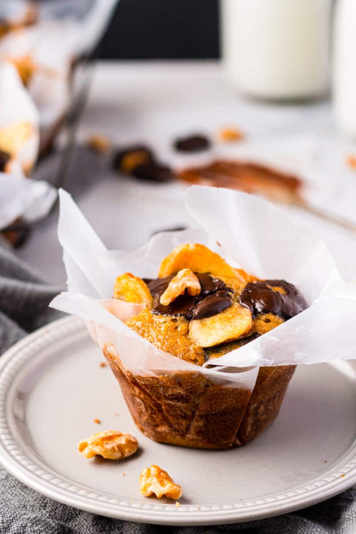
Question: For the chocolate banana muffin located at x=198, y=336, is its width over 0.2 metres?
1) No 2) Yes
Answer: 1) No

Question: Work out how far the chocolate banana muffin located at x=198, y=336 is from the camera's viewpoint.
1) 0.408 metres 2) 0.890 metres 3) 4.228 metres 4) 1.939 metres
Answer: 1) 0.408 metres

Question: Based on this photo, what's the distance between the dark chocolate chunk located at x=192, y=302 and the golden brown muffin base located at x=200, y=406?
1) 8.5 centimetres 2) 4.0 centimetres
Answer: 2) 4.0 centimetres

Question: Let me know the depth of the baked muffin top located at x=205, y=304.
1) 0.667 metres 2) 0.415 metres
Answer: 2) 0.415 metres

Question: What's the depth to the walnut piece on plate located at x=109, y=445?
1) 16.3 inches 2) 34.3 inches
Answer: 1) 16.3 inches

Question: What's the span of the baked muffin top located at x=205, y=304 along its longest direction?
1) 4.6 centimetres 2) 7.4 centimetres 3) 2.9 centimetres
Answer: 2) 7.4 centimetres

